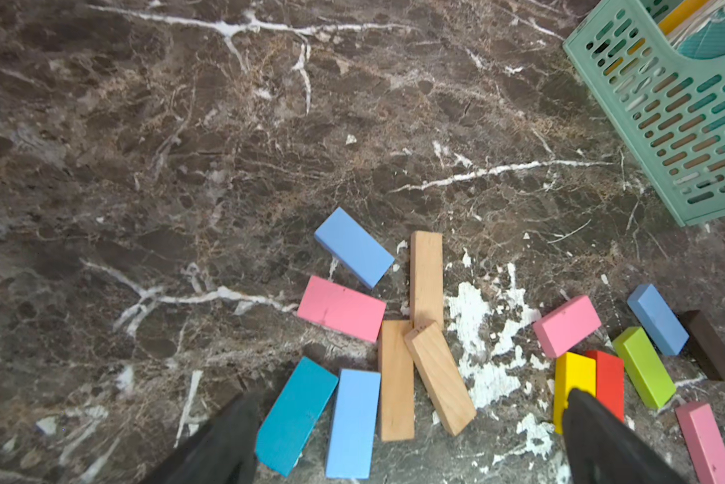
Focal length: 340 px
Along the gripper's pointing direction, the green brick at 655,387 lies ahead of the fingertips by 14.7 cm.
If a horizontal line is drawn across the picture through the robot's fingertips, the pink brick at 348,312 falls above it.
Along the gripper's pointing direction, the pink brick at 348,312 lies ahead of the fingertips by 13.0 cm.
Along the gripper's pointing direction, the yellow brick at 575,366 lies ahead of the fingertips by 14.2 cm.
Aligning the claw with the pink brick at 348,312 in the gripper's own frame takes 4.7 cm left and 8.2 cm down.
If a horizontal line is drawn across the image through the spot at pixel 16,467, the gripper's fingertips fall above it.
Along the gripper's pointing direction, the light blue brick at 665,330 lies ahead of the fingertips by 18.6 cm.
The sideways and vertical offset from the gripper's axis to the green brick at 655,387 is 22.4 cm right and 18.1 cm down.
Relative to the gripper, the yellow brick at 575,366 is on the right.
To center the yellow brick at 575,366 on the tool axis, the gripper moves 14.1 cm right and 15.0 cm down.
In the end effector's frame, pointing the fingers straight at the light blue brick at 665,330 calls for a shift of 25.0 cm right and 15.5 cm down.
